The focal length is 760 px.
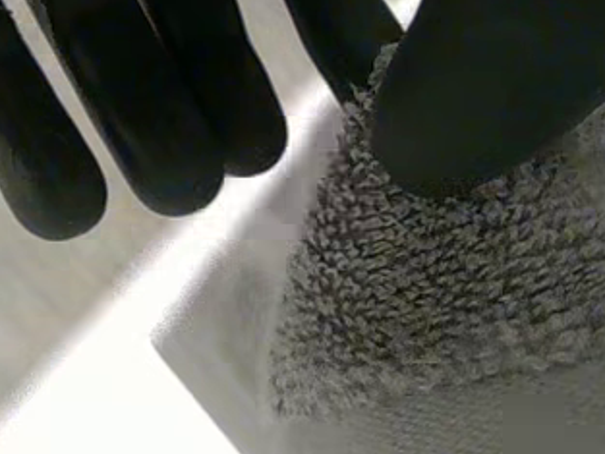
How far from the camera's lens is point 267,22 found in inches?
24.73

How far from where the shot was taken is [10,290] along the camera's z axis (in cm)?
60.4

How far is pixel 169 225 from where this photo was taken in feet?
2.08

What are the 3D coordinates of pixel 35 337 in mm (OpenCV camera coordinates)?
(-221, 91, 618)

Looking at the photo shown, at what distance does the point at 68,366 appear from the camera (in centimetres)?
58.7

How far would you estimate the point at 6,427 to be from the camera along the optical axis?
0.59 m

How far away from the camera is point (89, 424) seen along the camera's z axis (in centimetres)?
45.7

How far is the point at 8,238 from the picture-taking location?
1.955ft

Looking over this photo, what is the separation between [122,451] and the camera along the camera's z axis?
0.39 m

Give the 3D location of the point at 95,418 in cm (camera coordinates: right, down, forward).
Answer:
(-12.6, 11.6, 45.6)

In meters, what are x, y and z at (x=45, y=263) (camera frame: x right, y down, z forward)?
(-0.210, 0.030, 0.609)

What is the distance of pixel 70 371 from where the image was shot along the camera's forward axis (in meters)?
0.57
